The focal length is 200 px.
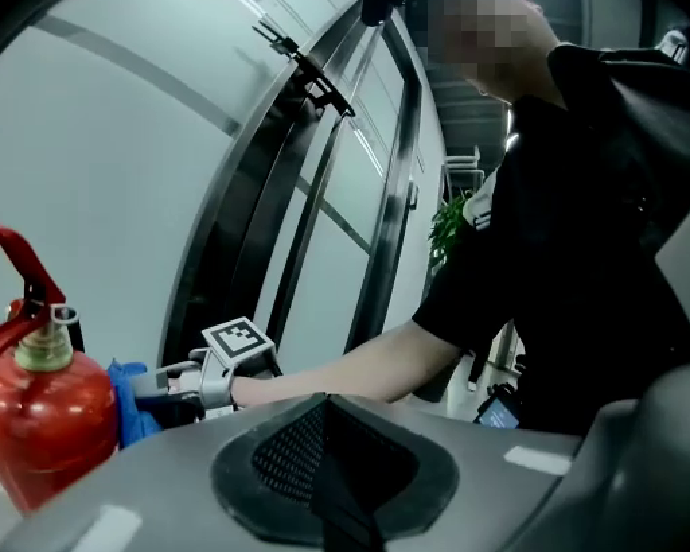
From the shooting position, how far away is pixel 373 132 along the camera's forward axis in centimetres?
97.3

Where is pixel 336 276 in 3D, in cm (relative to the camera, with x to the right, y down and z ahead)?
(-3.3, 0.2, 83.0)

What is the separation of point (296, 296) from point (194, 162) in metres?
0.466

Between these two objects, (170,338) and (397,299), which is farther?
(397,299)

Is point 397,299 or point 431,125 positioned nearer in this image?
point 397,299

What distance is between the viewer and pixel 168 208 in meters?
0.301

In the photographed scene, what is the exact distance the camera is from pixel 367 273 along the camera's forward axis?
1.050m

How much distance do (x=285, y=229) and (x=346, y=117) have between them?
0.446 metres

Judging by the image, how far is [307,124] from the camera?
23.10 inches

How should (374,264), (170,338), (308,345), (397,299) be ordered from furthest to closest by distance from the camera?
(397,299), (374,264), (308,345), (170,338)

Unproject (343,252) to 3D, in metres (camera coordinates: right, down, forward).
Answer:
(-0.005, -0.100, 0.852)

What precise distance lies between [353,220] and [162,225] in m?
0.717

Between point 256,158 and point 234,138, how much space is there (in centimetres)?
7.6

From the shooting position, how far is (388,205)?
116.1 cm

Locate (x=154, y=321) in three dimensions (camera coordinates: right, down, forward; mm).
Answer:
(-368, 79, 288)

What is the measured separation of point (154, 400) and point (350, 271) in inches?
32.53

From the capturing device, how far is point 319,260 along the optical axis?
0.723 meters

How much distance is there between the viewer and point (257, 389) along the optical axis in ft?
0.589

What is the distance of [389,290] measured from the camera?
109.8 centimetres

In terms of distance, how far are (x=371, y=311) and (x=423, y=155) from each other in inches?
58.71

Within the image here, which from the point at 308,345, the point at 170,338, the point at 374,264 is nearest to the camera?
the point at 170,338

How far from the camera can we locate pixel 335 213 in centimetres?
77.0
